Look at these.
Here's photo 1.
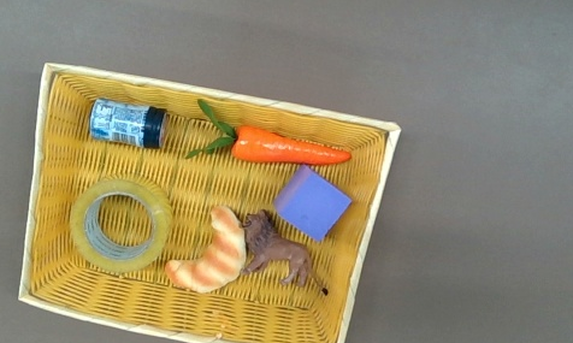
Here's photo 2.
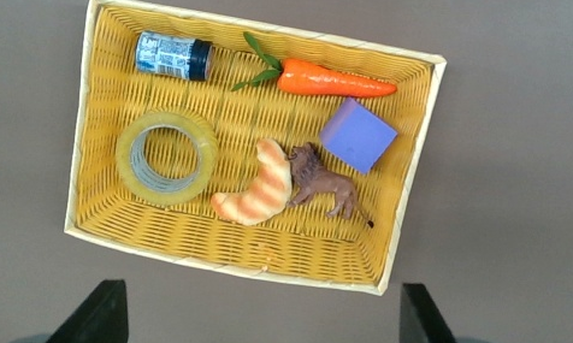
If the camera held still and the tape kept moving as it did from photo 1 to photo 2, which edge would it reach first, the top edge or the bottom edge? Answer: the top edge
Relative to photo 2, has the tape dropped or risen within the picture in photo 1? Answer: dropped
